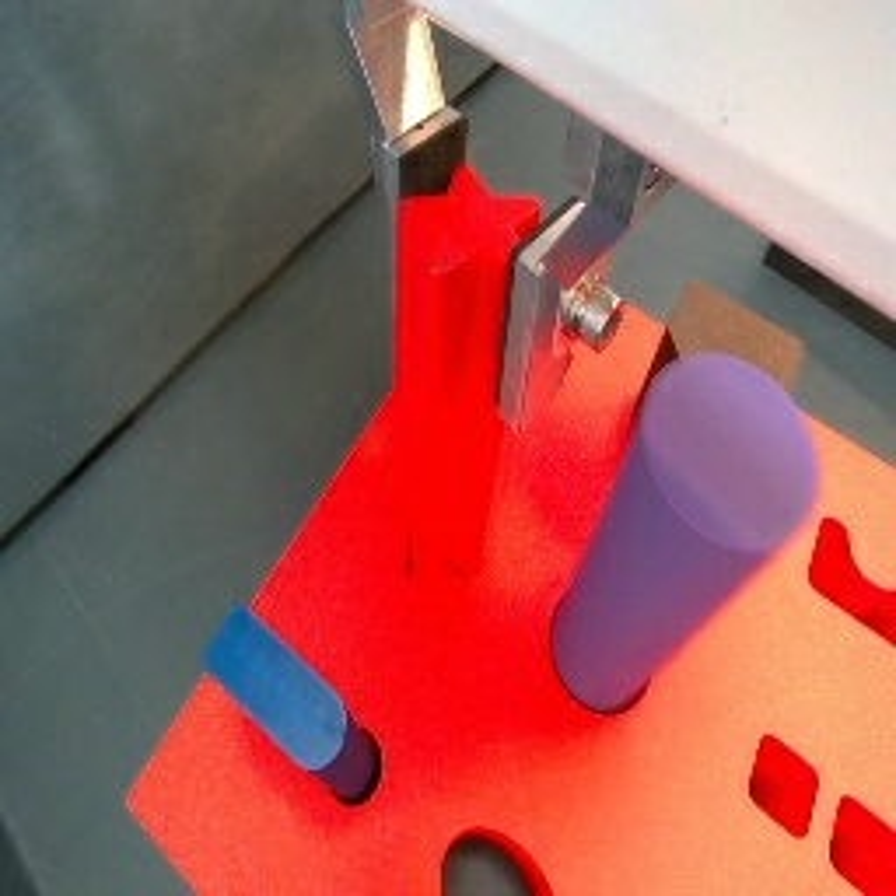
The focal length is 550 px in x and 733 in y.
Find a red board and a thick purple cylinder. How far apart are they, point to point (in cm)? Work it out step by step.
Red board: pixel (467, 712), depth ≈ 17.9 cm
Thick purple cylinder: pixel (719, 467), depth ≈ 10.0 cm
Difference across the image ≈ 7.5 cm
Depth difference = 17.9 − 10.0 = 7.9 cm
Straight-line distance = √(difference across the image² + depth difference²) = √(7.5² + 7.9²) = 10.9 cm
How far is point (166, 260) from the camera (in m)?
0.284
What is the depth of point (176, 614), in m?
0.243
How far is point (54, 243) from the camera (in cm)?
25.6
